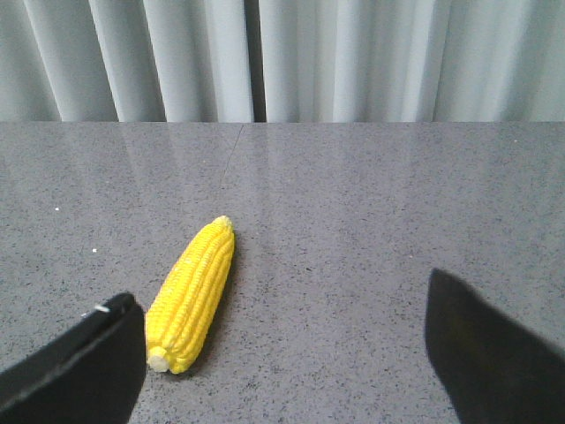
Q: How far away from the viewer does the corn sit? Measure in inches. Answer in a sentence.
A: Relative to the camera, the corn sits at a depth of 13.0in.
Q: How wide does the hand have to open to take the corn? Measure in inches. Answer in a sentence.
A: A grasp on the corn requires a jaw opening of about 1.9in.
